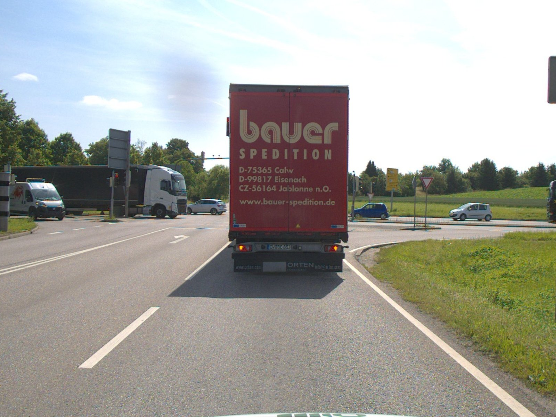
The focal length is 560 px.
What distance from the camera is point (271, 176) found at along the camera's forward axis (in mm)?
11833

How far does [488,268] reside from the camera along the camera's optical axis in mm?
15479

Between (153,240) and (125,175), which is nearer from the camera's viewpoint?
(153,240)

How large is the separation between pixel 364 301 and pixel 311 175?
12.2 ft

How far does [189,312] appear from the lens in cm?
793

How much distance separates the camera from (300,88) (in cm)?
1211

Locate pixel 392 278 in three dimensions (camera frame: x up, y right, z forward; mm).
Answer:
(-1415, 2419, 11823)

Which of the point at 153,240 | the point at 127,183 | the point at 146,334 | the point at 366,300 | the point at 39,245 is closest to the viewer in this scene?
the point at 146,334

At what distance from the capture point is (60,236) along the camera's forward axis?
23.5 m

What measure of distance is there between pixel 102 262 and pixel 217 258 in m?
3.13

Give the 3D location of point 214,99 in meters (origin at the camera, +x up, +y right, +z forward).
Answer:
(2.14, -1.30, 11.58)

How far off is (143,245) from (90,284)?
887 centimetres

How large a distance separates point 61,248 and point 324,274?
9821 millimetres

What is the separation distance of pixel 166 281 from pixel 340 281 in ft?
11.3

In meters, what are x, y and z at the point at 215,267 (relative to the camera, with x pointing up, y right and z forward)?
(-1.34, -1.50, 13.45)

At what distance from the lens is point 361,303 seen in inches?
347

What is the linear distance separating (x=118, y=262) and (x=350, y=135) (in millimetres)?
6695

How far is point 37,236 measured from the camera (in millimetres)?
23539

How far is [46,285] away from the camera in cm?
1032

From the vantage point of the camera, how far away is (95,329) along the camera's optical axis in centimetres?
682

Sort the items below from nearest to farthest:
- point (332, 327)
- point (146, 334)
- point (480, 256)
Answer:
1. point (146, 334)
2. point (332, 327)
3. point (480, 256)

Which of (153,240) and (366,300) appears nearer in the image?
(366,300)

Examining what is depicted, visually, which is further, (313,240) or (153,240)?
(153,240)
